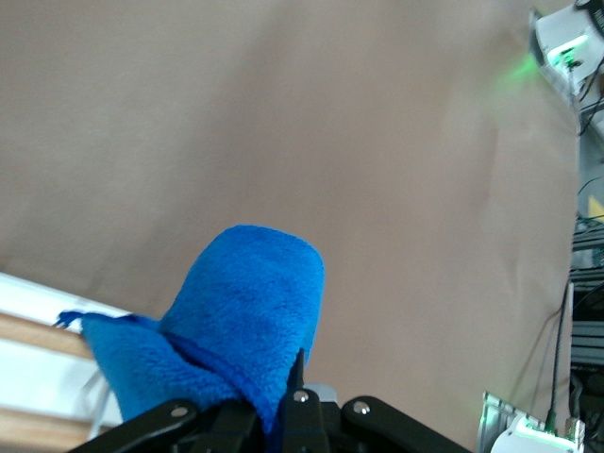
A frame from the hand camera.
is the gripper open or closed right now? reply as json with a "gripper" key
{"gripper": "closed on something"}
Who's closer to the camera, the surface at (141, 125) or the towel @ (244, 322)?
towel @ (244, 322)
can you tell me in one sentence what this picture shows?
a fuzzy blue cloth is held up by a black gripper over a plain brownish surface, with some equipment, cables and green lights along the right side.
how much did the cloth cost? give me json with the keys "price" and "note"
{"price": null, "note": "can't tell the price from a photo"}
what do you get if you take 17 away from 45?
45 minus 17 is 28.
